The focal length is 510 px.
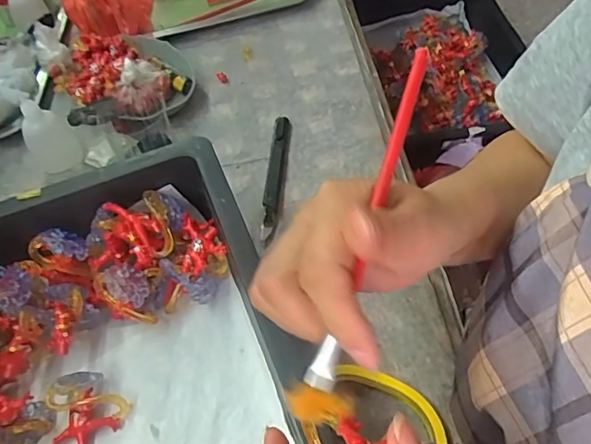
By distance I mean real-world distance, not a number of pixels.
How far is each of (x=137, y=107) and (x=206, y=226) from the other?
208 millimetres

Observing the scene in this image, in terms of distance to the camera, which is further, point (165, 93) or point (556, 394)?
point (165, 93)

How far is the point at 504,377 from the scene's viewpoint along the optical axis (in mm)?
271

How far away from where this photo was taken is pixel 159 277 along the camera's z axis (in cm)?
41.5

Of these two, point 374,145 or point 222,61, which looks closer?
point 374,145

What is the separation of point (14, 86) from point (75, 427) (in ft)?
1.24

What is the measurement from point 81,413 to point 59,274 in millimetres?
110

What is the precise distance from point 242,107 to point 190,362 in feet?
0.97

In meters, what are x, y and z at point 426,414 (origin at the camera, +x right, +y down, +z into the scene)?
(0.092, 0.135, 0.362)

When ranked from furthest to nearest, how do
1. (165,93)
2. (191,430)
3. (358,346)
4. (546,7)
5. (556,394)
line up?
(546,7)
(165,93)
(191,430)
(556,394)
(358,346)

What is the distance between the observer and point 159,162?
1.351ft

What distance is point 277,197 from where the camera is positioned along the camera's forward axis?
19.18 inches

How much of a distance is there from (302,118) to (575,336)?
38.0 centimetres

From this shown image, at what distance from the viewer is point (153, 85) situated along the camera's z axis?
56.3cm

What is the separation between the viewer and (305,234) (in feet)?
0.71

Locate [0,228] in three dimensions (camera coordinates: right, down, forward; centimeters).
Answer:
(-23.0, 0.5, 40.0)

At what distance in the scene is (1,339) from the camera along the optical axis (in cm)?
42.1

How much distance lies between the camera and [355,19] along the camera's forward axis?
0.67 metres

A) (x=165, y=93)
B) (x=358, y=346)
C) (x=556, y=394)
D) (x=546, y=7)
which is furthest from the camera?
(x=546, y=7)

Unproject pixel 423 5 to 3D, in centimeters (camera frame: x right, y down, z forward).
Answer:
(25.5, -43.0, 102.1)

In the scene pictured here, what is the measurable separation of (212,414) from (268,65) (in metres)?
0.40

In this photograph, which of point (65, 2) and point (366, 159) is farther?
point (65, 2)

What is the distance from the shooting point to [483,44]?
0.94 meters
